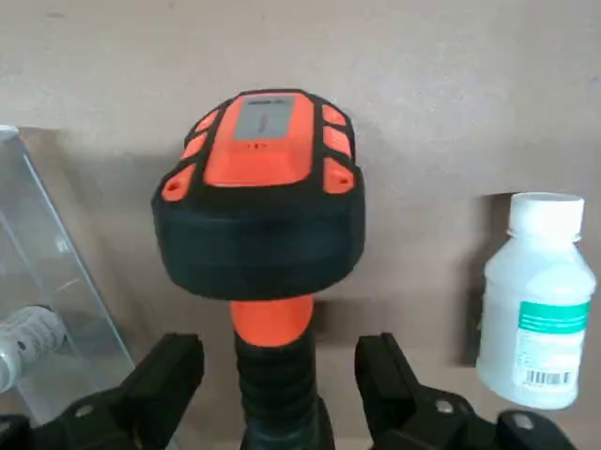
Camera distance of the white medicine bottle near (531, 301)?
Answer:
The picture puts the white medicine bottle near (531, 301) at a depth of 16.4 cm.
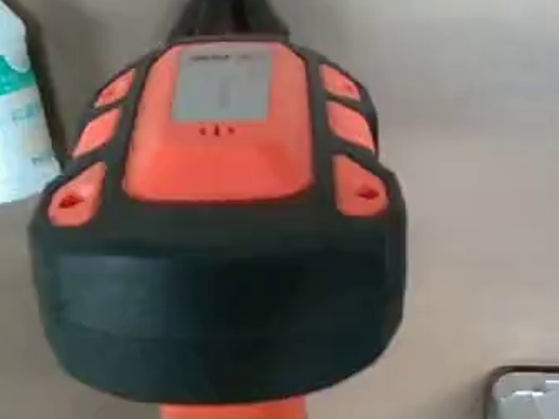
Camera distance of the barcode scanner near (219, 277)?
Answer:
The picture puts the barcode scanner near (219, 277) at a depth of 8.2 cm.
